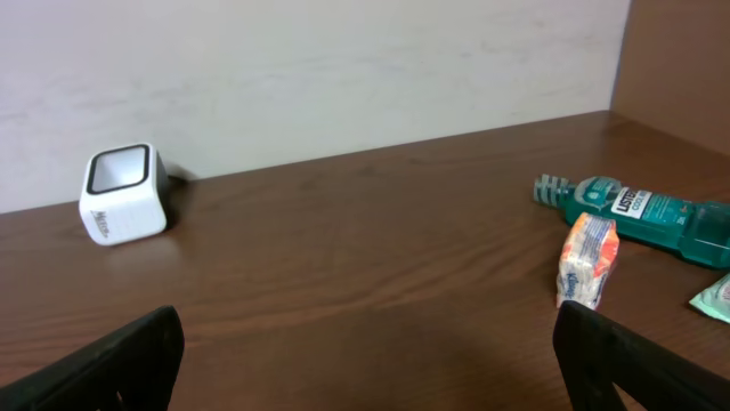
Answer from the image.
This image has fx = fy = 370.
The teal mouthwash bottle at (670, 223) - right of the hand or not?
A: No B: Yes
B
Where along the depth axis is the teal mouthwash bottle at (670, 223), counting from the camera?
A: 23 cm B: 16 cm C: 33 cm
C
